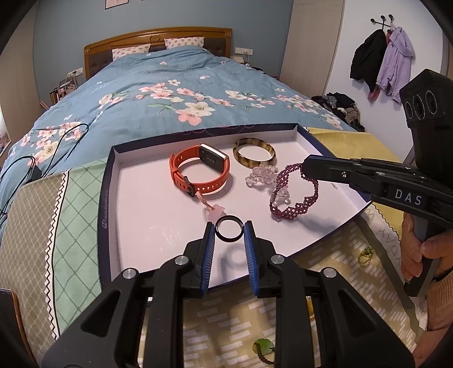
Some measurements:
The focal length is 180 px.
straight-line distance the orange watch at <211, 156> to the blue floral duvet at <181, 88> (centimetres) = 60
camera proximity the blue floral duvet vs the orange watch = orange watch
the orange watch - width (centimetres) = 7
